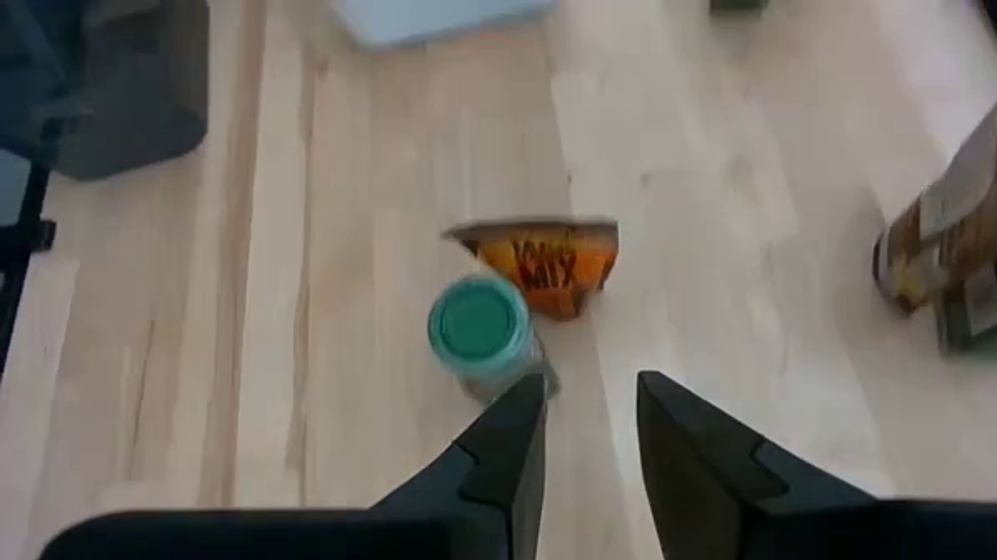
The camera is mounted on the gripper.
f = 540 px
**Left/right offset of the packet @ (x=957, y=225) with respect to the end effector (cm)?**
18.9 cm right, approximately.

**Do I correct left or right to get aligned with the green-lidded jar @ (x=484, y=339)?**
Looks like left.

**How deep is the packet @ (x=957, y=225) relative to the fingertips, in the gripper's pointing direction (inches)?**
6.1 in forward.

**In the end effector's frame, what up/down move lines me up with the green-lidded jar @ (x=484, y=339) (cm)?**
Go 3.9 cm down.

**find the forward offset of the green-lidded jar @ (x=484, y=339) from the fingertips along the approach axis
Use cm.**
11.2 cm forward.

